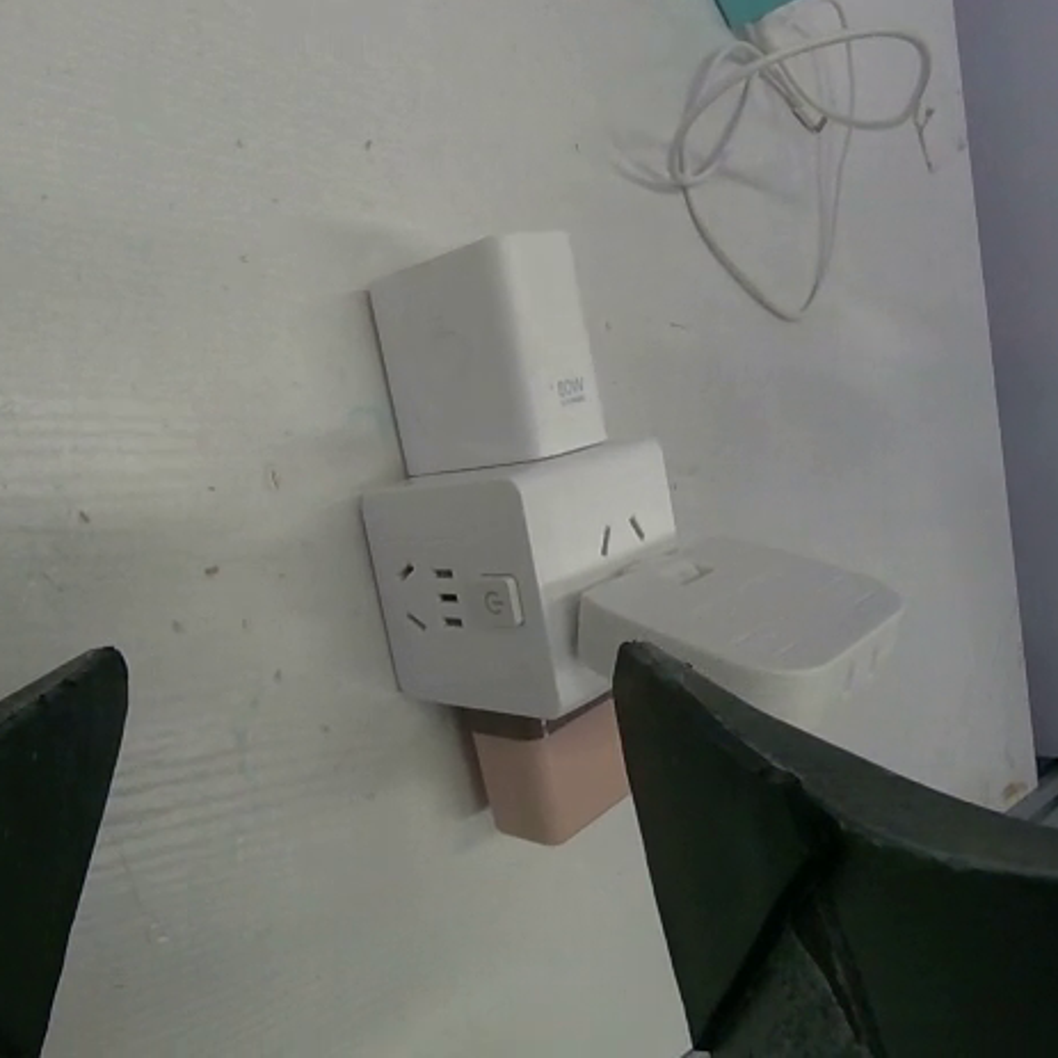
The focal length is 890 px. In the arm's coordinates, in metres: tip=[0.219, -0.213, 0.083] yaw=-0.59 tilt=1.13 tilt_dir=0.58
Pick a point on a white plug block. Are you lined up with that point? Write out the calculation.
White plug block: pixel (481, 325)
Going straight down, the gripper lands at: (173, 657)
Gap right in the image ≈ 0.057 m
Gap up in the image ≈ 0.082 m
Image right, in the arm's axes = (cos(yaw), sin(yaw)) = (cos(-0.59), sin(-0.59)) = (0.831, -0.556)
Image up, in the arm's axes = (-sin(yaw), cos(yaw)) = (0.556, 0.831)
Move = gap right × image right + gap up × image up = 0.057 × (0.831, -0.556) + 0.082 × (0.556, 0.831) = (0.093, 0.036) m
Target = tip + move = (0.219, -0.213) + (0.093, 0.036) = (0.312, -0.177) m
Distance to move = √(0.093² + 0.036²) = 0.100 m
Lined up (within 0.02 m)? 0.100 ≥ 0.02, so no
